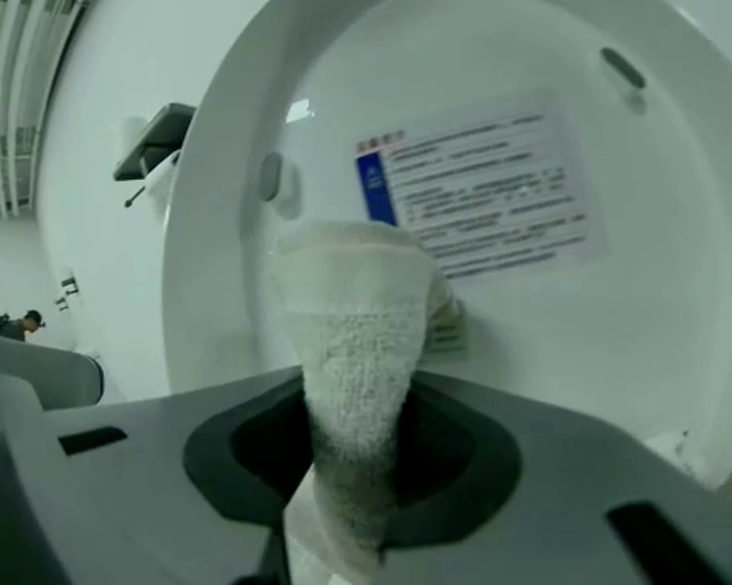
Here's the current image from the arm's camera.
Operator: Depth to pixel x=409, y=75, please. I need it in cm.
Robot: That's 12.5 cm.
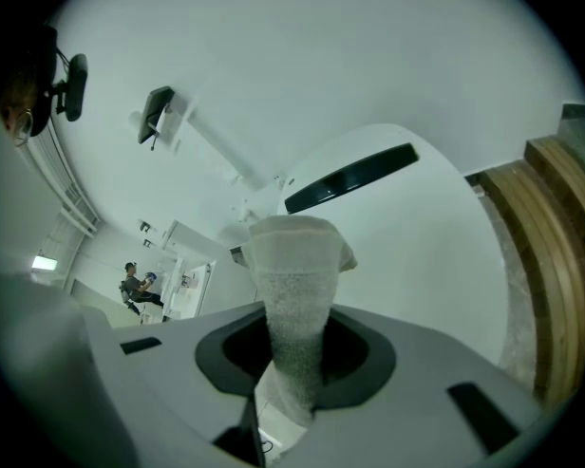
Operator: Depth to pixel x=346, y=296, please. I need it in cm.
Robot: That's 19.2 cm.
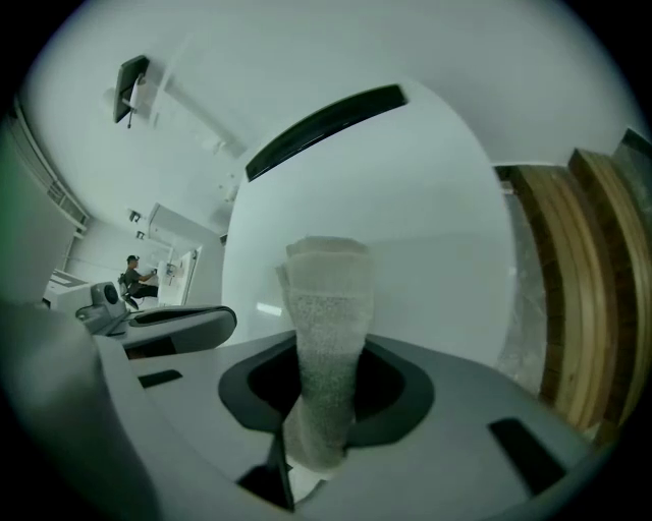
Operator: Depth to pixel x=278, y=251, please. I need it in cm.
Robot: That's 17.8 cm.
